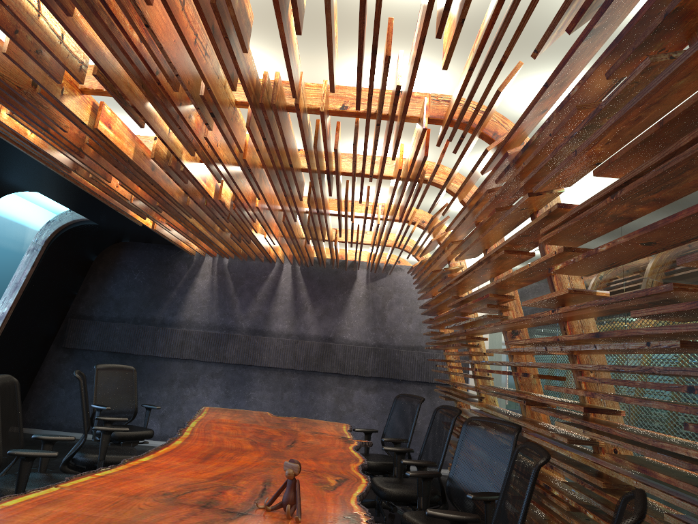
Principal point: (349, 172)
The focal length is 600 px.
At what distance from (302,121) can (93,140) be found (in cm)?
178

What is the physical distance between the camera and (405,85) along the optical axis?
10.9 ft

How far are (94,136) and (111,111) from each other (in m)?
0.25

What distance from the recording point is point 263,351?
31.1ft

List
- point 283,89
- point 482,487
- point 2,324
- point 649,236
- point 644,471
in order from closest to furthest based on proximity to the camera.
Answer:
point 649,236 < point 644,471 < point 283,89 < point 482,487 < point 2,324

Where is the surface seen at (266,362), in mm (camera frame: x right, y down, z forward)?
(-1297, 3004, 9441)

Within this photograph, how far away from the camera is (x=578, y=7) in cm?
236

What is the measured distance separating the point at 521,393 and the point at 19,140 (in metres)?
4.10

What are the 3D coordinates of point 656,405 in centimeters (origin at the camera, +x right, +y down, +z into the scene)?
(115, 87, 223)

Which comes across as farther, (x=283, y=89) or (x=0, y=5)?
(x=283, y=89)

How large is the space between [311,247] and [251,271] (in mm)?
1408

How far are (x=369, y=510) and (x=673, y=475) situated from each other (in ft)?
16.3

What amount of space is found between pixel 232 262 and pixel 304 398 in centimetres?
245

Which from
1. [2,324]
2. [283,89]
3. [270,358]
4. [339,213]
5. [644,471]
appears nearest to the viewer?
[644,471]

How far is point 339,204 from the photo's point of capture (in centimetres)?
558

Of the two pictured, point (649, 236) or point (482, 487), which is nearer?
point (649, 236)

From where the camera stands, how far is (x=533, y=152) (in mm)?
3085

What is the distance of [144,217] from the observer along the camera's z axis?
716cm

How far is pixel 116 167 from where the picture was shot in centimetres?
505

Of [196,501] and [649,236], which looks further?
[196,501]

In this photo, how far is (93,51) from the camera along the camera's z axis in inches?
121

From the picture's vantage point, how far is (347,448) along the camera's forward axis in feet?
16.7

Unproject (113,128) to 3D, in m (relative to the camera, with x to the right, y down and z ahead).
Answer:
(-1.73, -0.32, 4.39)
